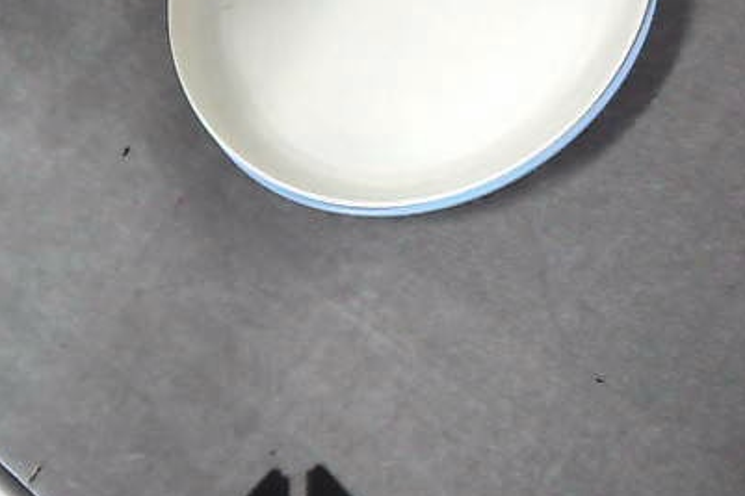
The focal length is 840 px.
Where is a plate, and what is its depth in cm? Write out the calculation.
Location: (413, 19)
Edges: (169, 34), (647, 34)
Span in pixels = 647 - 169 = 478 px
Physical span ≈ 20.1 cm
Distance from the camera = focal length * physical span / span in pixels = 840 * 20.1 / 478 = 35.3 cm
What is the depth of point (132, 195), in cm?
40.3
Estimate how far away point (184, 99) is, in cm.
40.9
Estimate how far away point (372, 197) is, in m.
0.34
